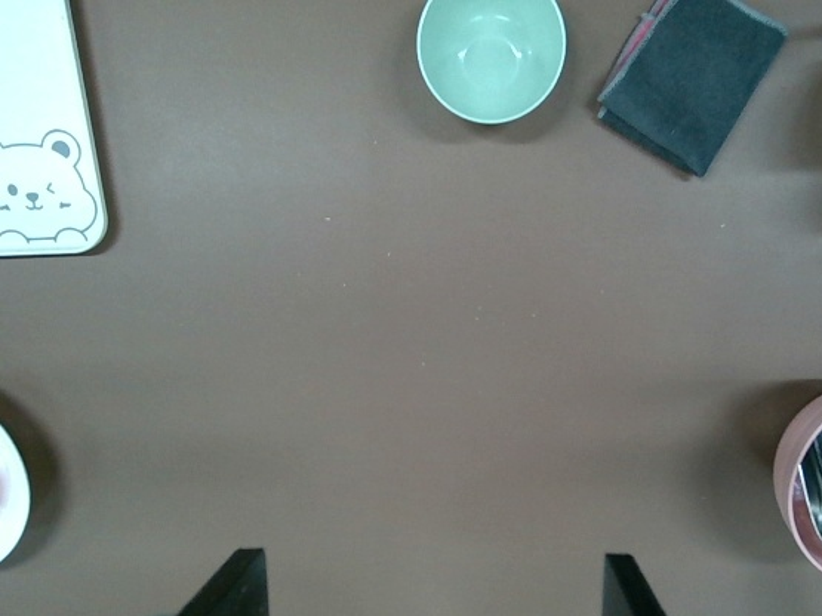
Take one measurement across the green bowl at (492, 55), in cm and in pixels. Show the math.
Actual size ≈ 12.1 cm
Edge pixels: (419, 62), (563, 62)
Size in pixels = 563 - 419 = 144 px
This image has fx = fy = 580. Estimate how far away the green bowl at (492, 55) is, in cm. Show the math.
Distance from the camera = focal length · actual size / size in pixels = 580 · 12.1 / 144 = 48.7 cm
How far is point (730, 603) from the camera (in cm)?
62.1
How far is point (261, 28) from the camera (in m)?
0.51
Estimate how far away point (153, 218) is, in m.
0.54
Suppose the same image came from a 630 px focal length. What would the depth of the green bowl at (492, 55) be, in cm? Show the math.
Distance from the camera = focal length · actual size / size in pixels = 630 · 12.1 / 144 = 52.9 cm
